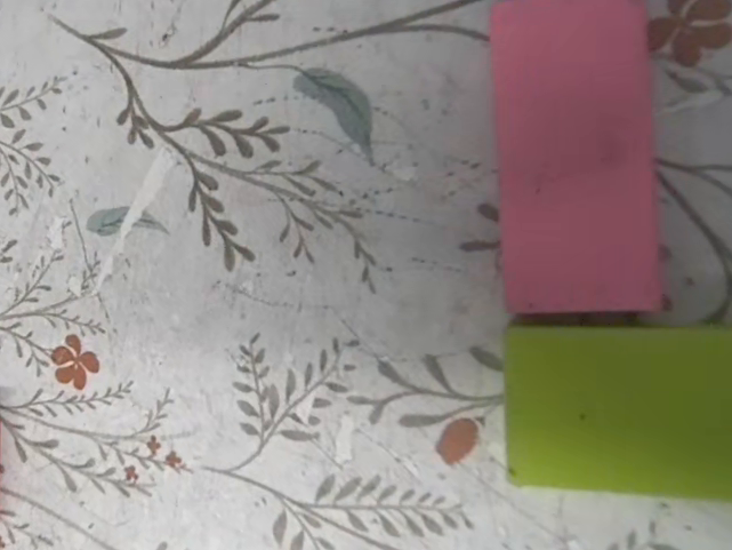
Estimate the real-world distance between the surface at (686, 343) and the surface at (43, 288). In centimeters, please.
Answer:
Approximately 16 cm.
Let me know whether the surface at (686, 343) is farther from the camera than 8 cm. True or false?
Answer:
True.
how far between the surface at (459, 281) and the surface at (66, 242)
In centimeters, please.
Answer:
Approximately 11 cm.
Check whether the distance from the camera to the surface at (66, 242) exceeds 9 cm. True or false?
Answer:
True.
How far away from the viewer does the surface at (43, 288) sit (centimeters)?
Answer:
Approximately 20 cm.
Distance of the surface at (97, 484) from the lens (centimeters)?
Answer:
Approximately 20 cm.
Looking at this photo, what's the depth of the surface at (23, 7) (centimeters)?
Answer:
Approximately 21 cm.
